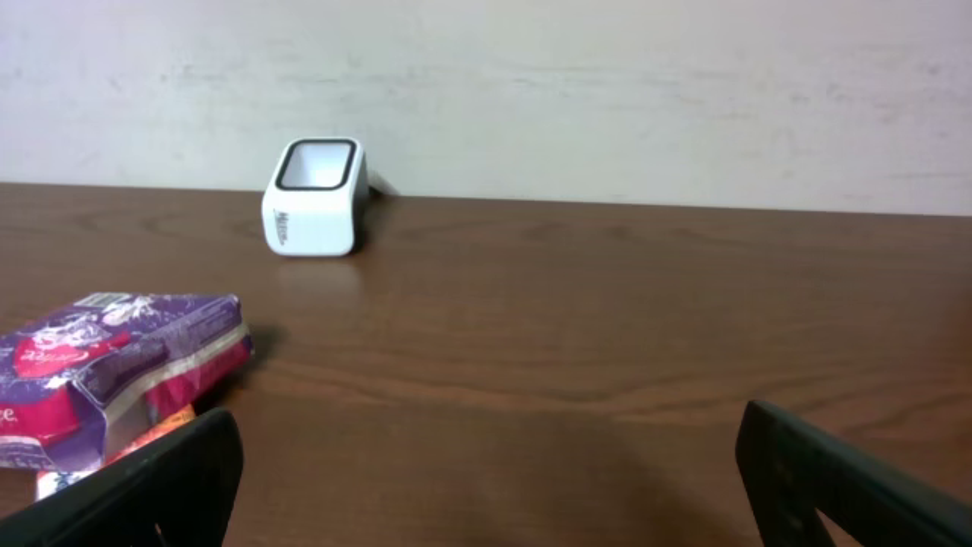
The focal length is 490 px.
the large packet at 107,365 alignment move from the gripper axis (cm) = left 19.2; down 7.6
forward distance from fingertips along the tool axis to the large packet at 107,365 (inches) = 5.2
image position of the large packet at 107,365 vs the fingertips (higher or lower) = higher
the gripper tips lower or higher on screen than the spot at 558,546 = higher
